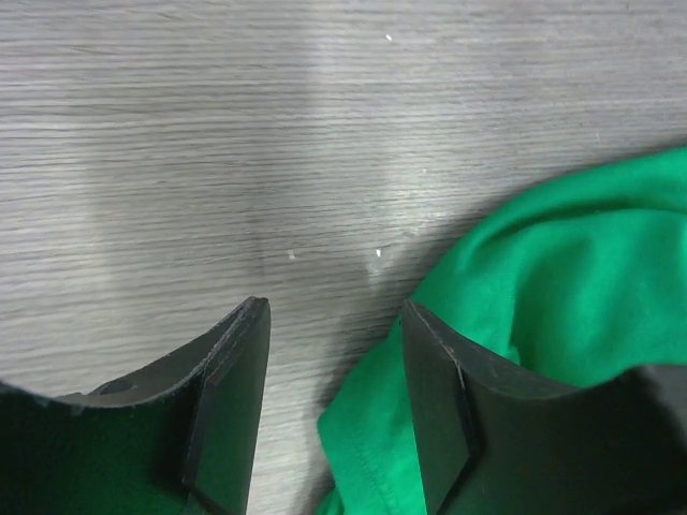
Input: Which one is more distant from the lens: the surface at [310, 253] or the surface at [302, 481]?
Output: the surface at [302, 481]
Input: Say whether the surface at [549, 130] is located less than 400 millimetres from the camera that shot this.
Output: yes
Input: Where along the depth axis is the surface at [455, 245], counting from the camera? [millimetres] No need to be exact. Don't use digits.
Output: one hundred sixty-six millimetres
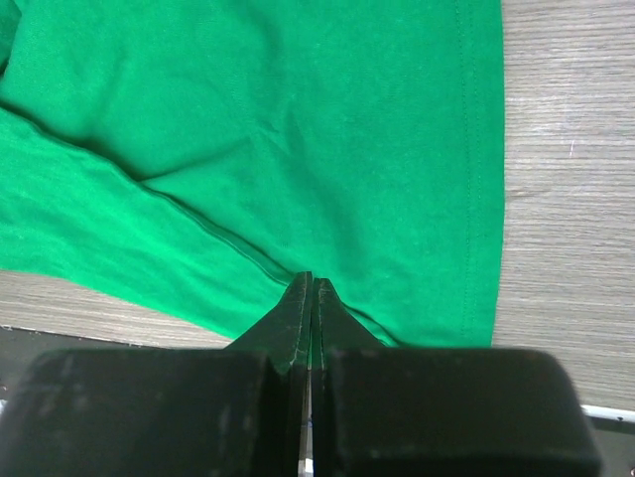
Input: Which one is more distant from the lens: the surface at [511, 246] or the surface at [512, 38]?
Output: the surface at [511, 246]
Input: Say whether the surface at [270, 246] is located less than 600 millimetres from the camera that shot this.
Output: yes
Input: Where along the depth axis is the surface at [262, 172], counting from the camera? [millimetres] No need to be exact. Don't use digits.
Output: two hundred thirty-five millimetres
